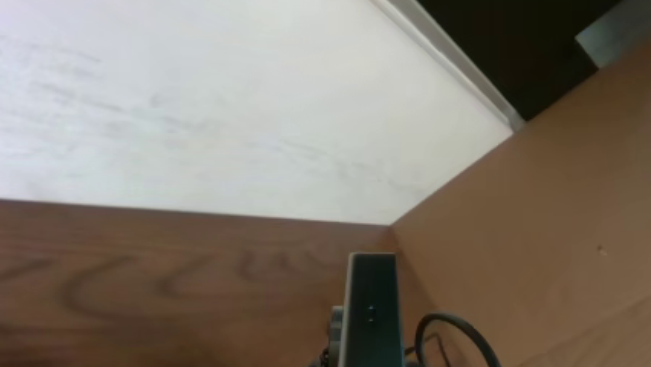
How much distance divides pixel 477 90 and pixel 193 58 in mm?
487

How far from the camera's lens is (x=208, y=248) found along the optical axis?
658 mm

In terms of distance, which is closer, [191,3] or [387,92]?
[191,3]

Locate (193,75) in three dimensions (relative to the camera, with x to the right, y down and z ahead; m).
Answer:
(-0.117, -0.097, 0.471)

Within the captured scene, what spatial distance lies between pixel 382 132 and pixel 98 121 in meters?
0.41

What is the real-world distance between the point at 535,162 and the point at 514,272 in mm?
234

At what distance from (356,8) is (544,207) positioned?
2.206 ft

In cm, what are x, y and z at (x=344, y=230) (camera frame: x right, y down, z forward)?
(4.1, 9.3, 98.9)

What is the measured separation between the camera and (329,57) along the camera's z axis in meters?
0.54

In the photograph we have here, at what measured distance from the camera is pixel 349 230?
1.01 m

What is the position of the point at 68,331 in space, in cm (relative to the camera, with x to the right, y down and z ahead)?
(-22.3, 13.0, 45.1)

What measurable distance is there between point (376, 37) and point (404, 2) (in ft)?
0.16

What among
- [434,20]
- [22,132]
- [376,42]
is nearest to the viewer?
[22,132]

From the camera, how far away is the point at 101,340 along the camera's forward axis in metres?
0.47

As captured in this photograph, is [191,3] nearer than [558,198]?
Yes

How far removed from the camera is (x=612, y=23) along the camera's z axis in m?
0.98

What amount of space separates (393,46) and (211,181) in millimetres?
274

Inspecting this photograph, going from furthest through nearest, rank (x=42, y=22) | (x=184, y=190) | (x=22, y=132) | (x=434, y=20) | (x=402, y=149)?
1. (x=402, y=149)
2. (x=434, y=20)
3. (x=184, y=190)
4. (x=22, y=132)
5. (x=42, y=22)

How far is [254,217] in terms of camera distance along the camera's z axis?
781 mm

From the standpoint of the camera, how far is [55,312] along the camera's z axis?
45.4cm

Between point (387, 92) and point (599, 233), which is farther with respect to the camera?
point (599, 233)

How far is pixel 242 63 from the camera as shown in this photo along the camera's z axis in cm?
48.5

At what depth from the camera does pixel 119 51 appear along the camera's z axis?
413mm
